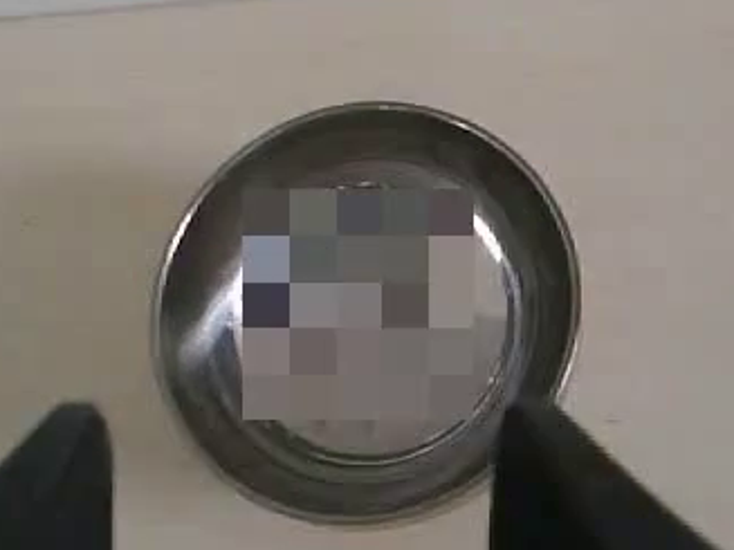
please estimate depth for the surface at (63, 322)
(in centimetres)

That's 44.4 centimeters.

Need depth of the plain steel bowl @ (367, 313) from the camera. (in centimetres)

Around 40.9 centimeters.

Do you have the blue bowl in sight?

nope

